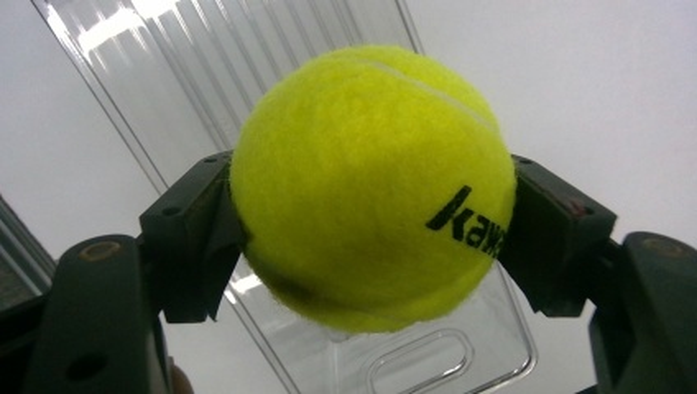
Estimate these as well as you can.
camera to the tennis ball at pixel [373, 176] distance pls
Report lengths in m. 0.054 m
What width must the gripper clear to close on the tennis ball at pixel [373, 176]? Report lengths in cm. 5.0 cm
